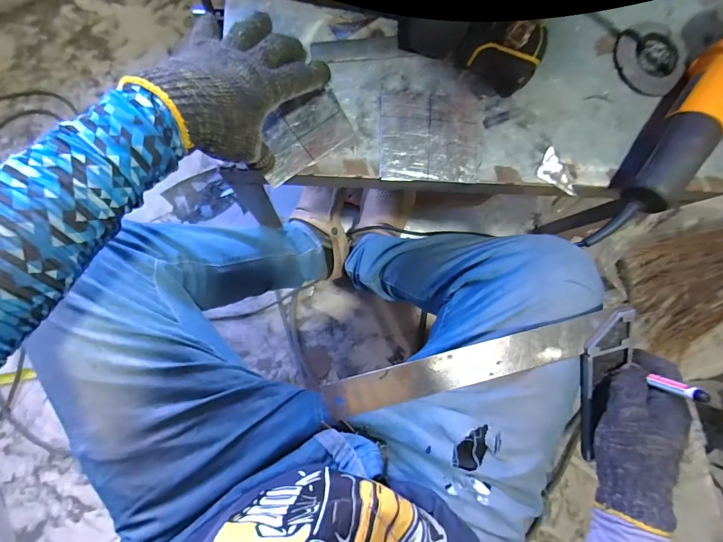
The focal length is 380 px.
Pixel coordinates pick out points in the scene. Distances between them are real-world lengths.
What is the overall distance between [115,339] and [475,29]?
18.81 inches

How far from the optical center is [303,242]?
672 millimetres

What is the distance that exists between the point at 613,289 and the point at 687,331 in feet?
0.695

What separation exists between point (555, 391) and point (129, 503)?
421 millimetres

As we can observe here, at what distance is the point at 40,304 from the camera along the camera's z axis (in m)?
0.236

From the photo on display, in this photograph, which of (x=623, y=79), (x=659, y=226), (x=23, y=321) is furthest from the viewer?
(x=659, y=226)

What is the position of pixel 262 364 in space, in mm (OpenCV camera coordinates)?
(-235, 223, 907)

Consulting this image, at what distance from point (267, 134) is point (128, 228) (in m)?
0.189

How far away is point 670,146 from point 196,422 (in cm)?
56.8

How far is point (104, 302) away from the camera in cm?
36.0

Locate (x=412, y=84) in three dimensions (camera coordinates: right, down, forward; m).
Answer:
(0.058, -0.214, 0.436)

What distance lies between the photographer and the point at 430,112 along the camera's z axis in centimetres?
43.3

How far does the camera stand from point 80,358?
34.6cm

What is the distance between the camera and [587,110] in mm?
454

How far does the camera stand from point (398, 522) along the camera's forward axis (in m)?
0.302

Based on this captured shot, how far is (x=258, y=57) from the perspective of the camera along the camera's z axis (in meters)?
0.345

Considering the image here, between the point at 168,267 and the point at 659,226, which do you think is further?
the point at 659,226

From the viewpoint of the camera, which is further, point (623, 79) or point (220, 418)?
point (623, 79)

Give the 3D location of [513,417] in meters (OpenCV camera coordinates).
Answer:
(0.149, 0.143, 0.373)

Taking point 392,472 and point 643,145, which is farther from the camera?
point 643,145

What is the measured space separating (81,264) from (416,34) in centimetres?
38.8

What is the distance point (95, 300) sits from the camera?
35.7 cm

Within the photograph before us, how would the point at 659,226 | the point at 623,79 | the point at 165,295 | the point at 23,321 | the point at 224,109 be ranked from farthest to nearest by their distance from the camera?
the point at 659,226 → the point at 623,79 → the point at 165,295 → the point at 224,109 → the point at 23,321
